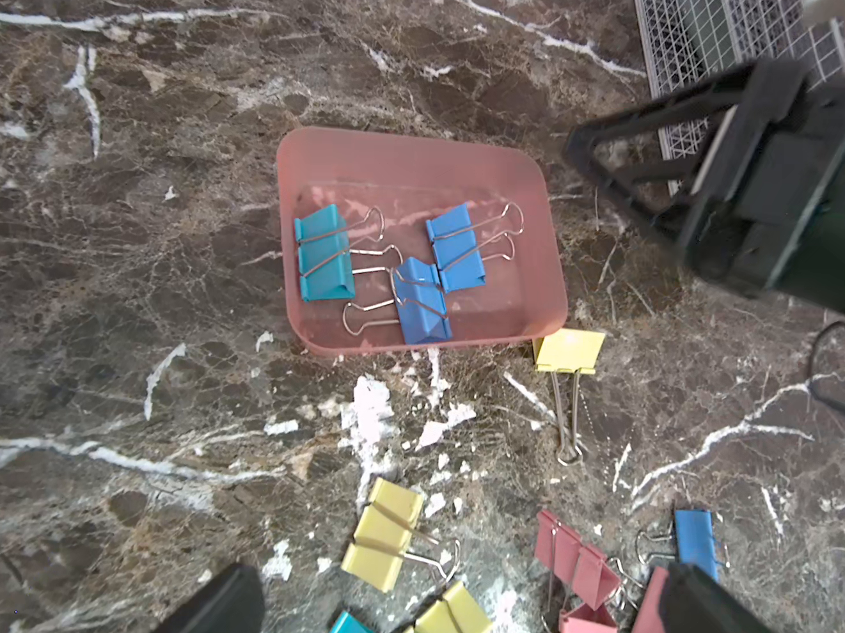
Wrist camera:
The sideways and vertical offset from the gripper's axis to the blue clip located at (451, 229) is 0.7cm to the left and 1.6cm up.
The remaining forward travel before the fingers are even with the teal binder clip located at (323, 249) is 20.6cm.
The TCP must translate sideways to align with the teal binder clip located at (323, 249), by 8.7cm to the left.
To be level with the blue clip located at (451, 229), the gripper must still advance 24.5cm.
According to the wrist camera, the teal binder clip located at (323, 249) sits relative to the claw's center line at 1.4cm up.
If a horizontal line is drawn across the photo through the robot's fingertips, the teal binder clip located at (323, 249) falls above it.
